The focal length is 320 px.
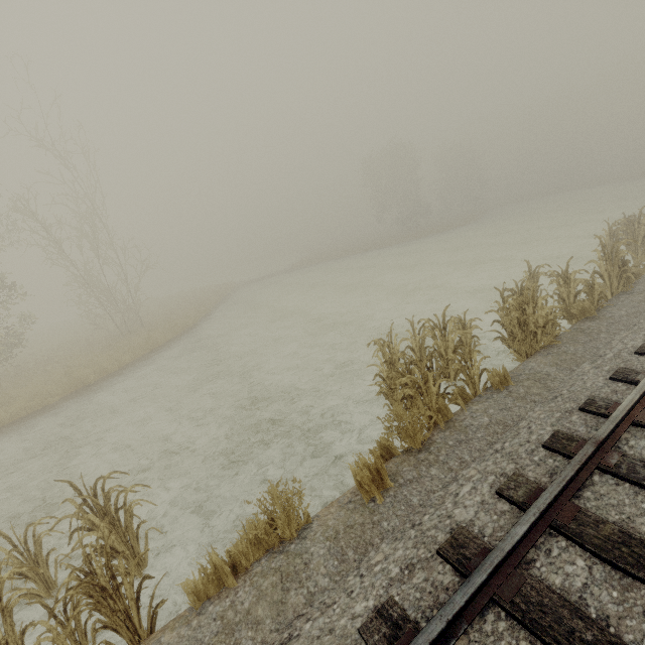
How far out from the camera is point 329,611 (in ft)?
9.74

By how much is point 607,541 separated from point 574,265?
580 inches

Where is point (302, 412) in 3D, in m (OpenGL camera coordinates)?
(-0.50, -2.27, -8.12)

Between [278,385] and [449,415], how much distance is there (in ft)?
18.9

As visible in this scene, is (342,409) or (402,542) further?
(342,409)

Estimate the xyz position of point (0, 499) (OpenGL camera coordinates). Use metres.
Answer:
(-7.76, -4.26, -7.77)

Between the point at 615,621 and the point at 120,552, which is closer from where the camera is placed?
the point at 615,621

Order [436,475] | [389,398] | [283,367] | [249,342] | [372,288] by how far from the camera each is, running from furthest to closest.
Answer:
1. [372,288]
2. [249,342]
3. [283,367]
4. [389,398]
5. [436,475]

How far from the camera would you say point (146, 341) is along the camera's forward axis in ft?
60.7

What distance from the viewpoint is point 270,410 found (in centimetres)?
862

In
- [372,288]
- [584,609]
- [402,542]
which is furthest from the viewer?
[372,288]

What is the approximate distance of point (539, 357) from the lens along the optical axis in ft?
21.1

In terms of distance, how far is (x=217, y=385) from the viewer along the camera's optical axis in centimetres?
1117

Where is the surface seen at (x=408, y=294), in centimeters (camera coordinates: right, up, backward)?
(442, 142, -1655)

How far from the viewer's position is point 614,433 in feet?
12.7

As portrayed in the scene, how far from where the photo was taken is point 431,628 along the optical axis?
7.98 ft

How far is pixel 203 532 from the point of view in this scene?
5344 mm

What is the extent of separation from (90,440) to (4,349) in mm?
12645

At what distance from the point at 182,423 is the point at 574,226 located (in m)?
27.0

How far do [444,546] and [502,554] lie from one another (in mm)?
541

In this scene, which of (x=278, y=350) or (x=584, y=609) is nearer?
(x=584, y=609)

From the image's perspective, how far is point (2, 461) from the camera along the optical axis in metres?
9.63
